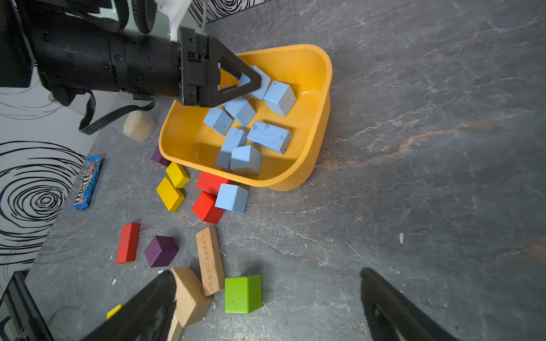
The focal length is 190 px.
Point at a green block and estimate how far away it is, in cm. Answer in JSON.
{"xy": [243, 288], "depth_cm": 19.7}
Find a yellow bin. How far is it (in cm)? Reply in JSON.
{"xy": [298, 65], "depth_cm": 23.9}
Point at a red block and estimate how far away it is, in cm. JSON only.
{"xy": [126, 256], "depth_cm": 31.8}
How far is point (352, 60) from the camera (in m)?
0.262
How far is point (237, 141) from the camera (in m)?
0.284
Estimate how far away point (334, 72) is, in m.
0.269
